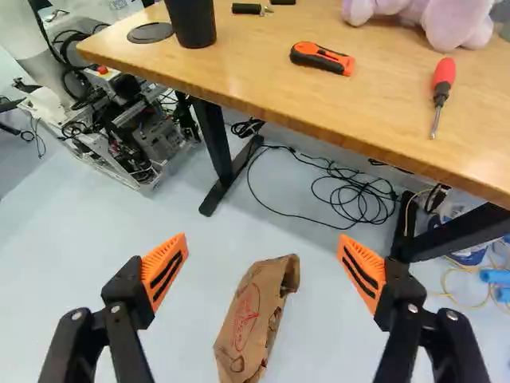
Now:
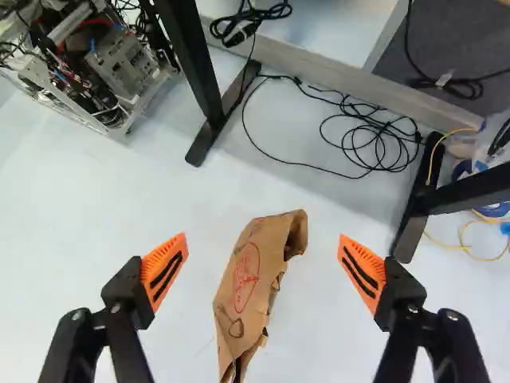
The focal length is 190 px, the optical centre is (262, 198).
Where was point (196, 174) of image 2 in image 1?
[207, 223]
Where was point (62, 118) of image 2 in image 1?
[101, 175]
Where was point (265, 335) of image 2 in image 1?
[264, 366]
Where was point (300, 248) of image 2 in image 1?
[294, 287]
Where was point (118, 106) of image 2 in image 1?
[150, 168]
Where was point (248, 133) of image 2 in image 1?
[252, 190]
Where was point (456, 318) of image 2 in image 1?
on the gripper
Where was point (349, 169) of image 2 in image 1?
[337, 221]
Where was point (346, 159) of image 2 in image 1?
[334, 212]
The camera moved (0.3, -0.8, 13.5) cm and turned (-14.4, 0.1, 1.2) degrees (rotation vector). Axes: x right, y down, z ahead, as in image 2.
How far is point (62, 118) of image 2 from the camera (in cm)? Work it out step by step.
Same point in image 1: (101, 175)
Lens distortion: too large to triangulate
Estimated depth ~ 85.9 cm
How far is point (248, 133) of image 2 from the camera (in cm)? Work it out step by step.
Same point in image 1: (252, 190)
Lens distortion: small
Without the rotation = (252, 190) rotated by (14.4, -0.1, -1.2) degrees = (251, 141)
Shift in y = 141 - 133 = 8 px, too small to triangulate
Estimated depth ~ 83.8 cm
